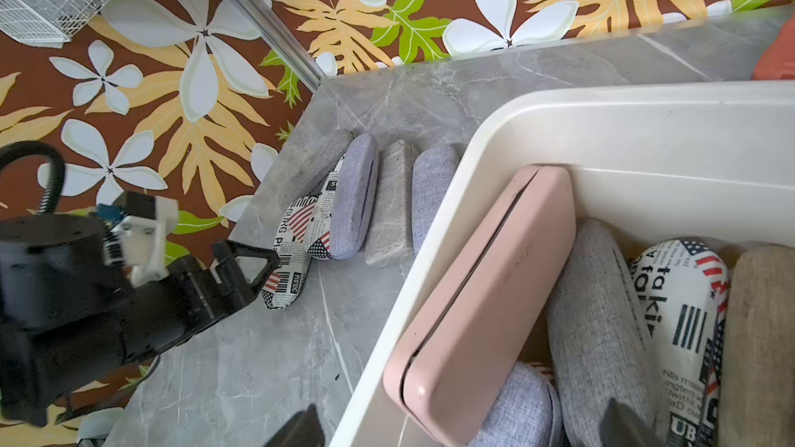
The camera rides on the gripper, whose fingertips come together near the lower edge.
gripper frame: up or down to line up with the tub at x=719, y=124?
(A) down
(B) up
B

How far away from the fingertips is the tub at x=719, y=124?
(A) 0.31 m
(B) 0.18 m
B

